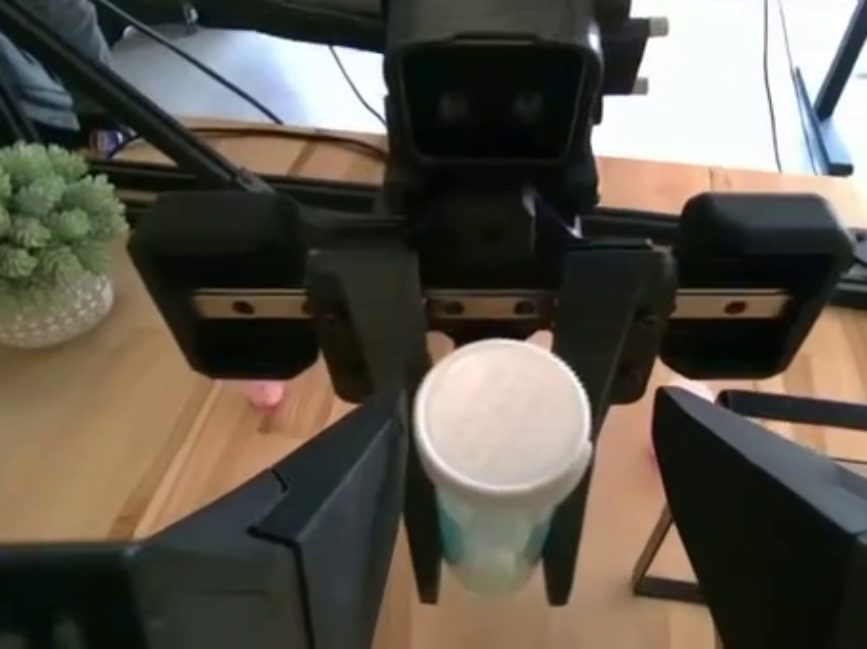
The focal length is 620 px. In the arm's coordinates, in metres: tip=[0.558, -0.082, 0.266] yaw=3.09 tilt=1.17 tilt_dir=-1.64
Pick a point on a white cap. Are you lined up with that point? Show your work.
White cap: pixel (501, 401)
Going straight down, the gripper lands at: (544, 412)
Error right in the image ≈ -0.009 m
Error up in the image ≈ -0.006 m
Image right, in the arm's axes = (cos(yaw), sin(yaw)) = (cos(3.09), sin(3.09)) = (-0.999, 0.052)
Image up, in the arm's axes = (-sin(yaw), cos(yaw)) = (-0.052, -0.999)
Move = error right × image right + error up × image up = -0.009 × (-0.999, 0.052) + (-0.006) × (-0.052, -0.999) = (0.009, 0.006) m
Goal = tip + move = (0.558, -0.082) + (0.009, 0.006) = (0.567, -0.076) m
Distance to move = √(0.009² + 0.006²) = 0.011 m
Lined up (within 0.02 m)? 0.011 < 0.02, so yes
